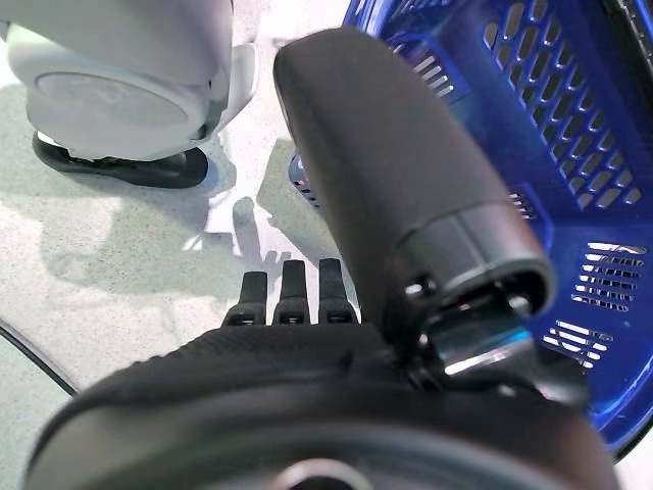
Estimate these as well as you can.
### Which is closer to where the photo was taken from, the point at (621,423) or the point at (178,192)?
point at (621,423)

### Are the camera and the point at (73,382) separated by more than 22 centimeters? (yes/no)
yes

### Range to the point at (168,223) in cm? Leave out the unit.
44.6

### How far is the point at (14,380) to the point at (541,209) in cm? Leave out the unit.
75.1

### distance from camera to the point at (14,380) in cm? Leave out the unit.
38.7

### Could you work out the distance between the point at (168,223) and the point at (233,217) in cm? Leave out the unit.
8.9

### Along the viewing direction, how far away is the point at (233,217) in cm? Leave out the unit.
47.5

